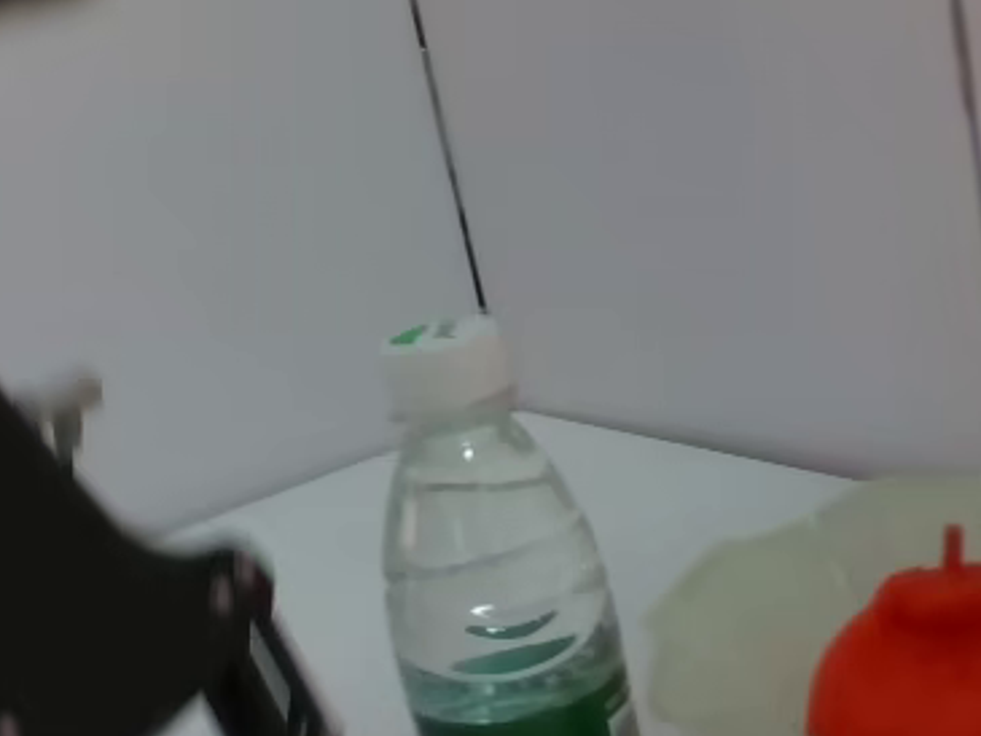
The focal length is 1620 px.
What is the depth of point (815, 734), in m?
0.470
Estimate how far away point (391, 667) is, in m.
0.686
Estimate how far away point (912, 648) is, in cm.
45.4
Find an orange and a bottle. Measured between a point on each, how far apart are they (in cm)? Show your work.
Orange: pixel (944, 654), depth ≈ 44.8 cm
Bottle: pixel (520, 710), depth ≈ 41.5 cm
Gap across the image ≈ 11.9 cm
Depth gap = 44.8 − 41.5 = 3.3 cm
Total distance = √(gap across the image² + depth gap²) = √(11.9² + 3.3²) = 12.3 cm
